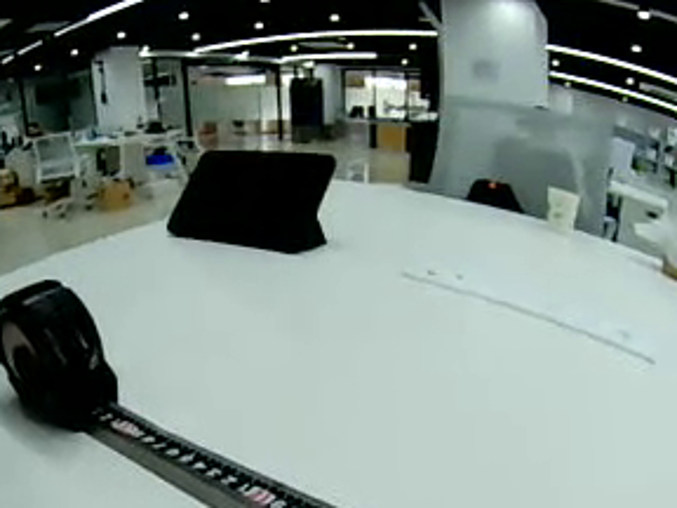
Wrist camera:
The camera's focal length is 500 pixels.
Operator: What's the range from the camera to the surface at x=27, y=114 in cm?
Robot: 467.8
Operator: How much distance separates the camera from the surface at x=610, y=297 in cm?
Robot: 59.9
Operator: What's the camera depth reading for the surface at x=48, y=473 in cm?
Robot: 21.7
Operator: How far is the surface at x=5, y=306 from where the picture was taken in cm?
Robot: 26.0
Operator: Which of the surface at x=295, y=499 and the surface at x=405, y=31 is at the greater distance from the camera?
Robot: surface at x=405, y=31
